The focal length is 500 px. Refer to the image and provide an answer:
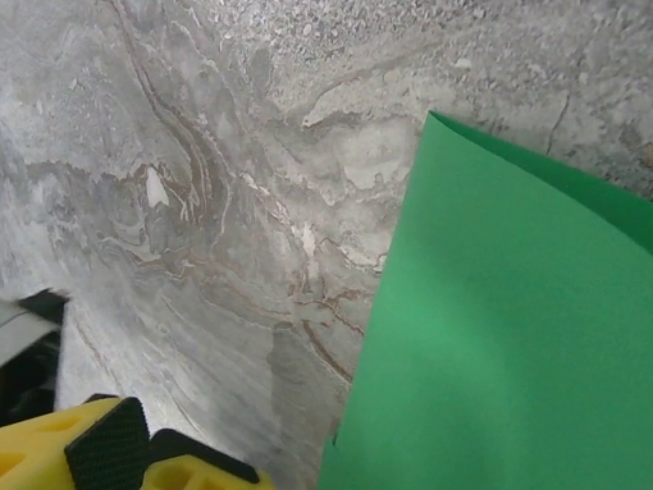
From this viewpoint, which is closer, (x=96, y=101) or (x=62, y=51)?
(x=96, y=101)

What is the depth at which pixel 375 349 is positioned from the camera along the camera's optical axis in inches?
4.92

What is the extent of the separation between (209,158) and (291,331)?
6.8cm

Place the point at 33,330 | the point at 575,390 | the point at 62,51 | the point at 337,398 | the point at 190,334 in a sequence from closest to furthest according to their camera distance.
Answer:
1. the point at 575,390
2. the point at 33,330
3. the point at 337,398
4. the point at 190,334
5. the point at 62,51

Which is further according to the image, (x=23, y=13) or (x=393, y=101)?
(x=23, y=13)

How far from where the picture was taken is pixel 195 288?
21.2 centimetres

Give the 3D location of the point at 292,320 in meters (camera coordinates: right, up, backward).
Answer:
(-0.011, -0.024, -0.161)

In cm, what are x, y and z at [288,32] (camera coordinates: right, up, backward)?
(-1.0, 5.7, -13.3)

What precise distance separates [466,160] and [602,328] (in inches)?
1.50

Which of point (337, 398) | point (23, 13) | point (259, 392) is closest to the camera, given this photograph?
point (337, 398)

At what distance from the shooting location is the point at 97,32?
0.234 metres

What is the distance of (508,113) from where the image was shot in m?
0.091

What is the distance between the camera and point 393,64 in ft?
0.357

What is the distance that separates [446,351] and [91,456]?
68 mm

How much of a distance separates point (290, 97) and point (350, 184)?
0.106 ft

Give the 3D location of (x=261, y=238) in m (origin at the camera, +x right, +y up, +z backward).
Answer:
(-0.021, 0.002, -0.165)

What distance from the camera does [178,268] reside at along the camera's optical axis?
0.220 metres

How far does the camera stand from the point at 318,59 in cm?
12.7

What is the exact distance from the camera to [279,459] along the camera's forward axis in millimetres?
188

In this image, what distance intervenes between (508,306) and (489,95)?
0.131 feet

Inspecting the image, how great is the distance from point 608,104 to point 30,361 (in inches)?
5.65

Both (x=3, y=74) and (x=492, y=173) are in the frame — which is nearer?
(x=492, y=173)

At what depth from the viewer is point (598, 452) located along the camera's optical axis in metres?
0.079
